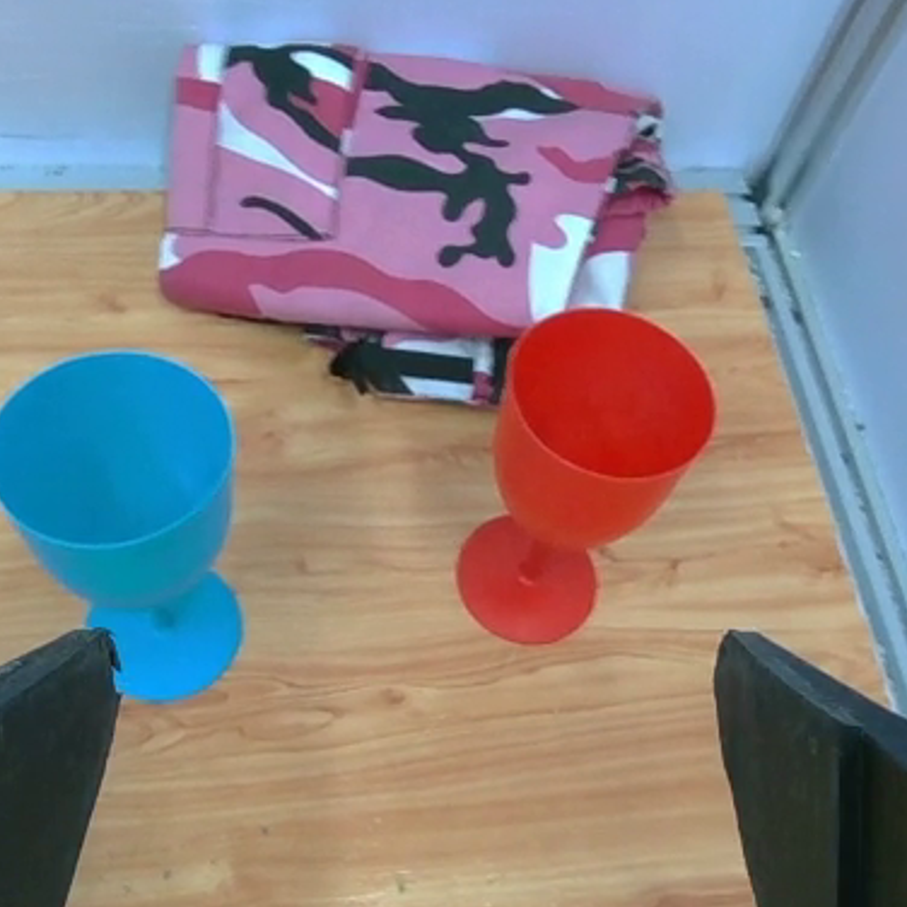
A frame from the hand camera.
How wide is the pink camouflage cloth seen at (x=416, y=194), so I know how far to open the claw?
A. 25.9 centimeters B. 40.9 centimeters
A
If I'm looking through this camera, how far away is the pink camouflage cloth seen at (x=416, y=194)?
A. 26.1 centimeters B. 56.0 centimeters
B
